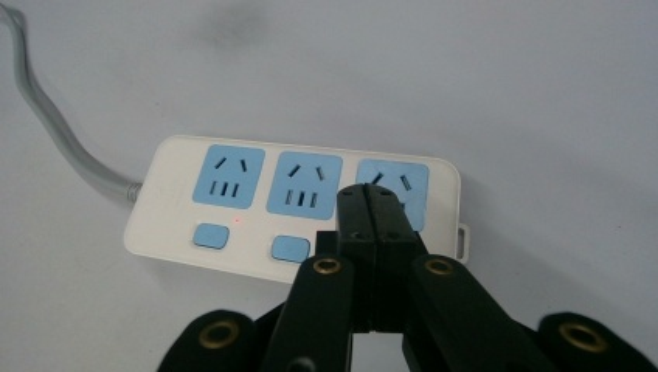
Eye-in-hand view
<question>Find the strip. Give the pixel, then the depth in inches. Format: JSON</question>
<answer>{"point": [235, 206], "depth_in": 7}</answer>
